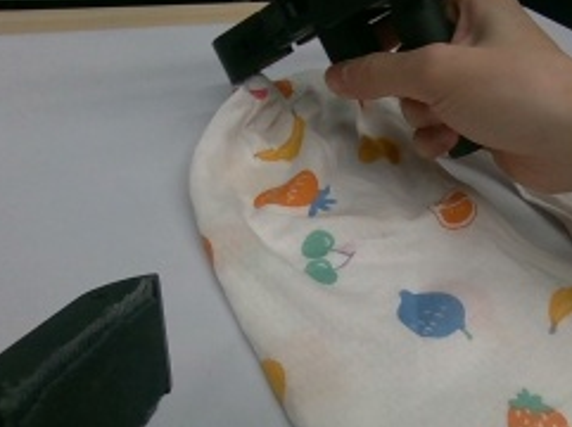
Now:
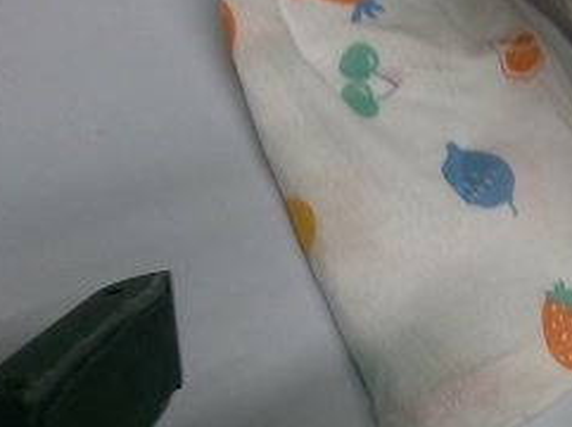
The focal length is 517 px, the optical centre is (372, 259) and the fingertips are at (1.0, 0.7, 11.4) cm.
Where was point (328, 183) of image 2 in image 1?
[296, 343]
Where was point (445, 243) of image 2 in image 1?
[405, 373]
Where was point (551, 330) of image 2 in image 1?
out of view
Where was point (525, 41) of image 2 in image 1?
[458, 198]
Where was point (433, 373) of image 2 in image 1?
out of view
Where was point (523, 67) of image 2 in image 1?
[459, 218]
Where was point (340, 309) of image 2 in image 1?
out of view
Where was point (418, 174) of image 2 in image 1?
[375, 321]
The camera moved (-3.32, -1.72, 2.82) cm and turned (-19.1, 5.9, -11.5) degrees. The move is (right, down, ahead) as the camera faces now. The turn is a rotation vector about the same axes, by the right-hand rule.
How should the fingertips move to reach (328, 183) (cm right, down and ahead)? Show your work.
In image 1: (296, 343)
Lens distortion: small
Without the rotation = (296, 343) rotated by (19.1, -5.9, 11.5) degrees = (242, 147)
Shift in x = 242 − 328 = -86 px
Pixels from centre = 242 − 372 = -130 px
Depth = (focal length × move right − pixels from centre × move ahead) / shift = (517 × (-3.32) − (-130) × 2.82) / (-86) = (-1716.44 − (-366.6)) / (-86) = -1349.84 / (-86) = 15.7 cm
Right of the camera = (x − centre x) × depth / focal length = (328 − 372) × 15.7 / 517 = -1.3 cm
Down from the camera = (y − centre y) × depth / focal length = (183 − 259) × 15.7 / 517 = -2.3 cm
From the fingertips = (right, down, depth) − fingertips = (-1.3, -2.3, 15.7) − (1.0, 0.7, 11.4) = (-2.3, -3.0, 4.3) cm
Between the fingers? no
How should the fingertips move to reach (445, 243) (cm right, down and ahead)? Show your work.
In image 1: (405, 373)
Lens distortion: small
Without the rotation = (405, 373) rotated by (19.1, -5.9, 11.5) degrees = (346, 198)
Shift in x = 346 − 445 = -99 px
Pixels from centre = 346 − 372 = -26 px
Depth = (focal length × move right − pixels from centre × move ahead) / shift = (517 × (-3.32) − (-26) × 2.82) / (-99) = (-1716.44 − (-73.32)) / (-99) = -1643.12 / (-99) = 16.6 cm
Right of the camera = (x − centre x) × depth / focal length = (445 − 372) × 16.6 / 517 = 2.3 cm
Down from the camera = (y − centre y) × depth / focal length = (243 − 259) × 16.6 / 517 = -0.5 cm
From the fingertips = (right, down, depth) − fingertips = (2.3, -0.5, 16.6) − (1.0, 0.7, 11.4) = (1.3, -1.2, 5.2) cm
Between the fingers? no
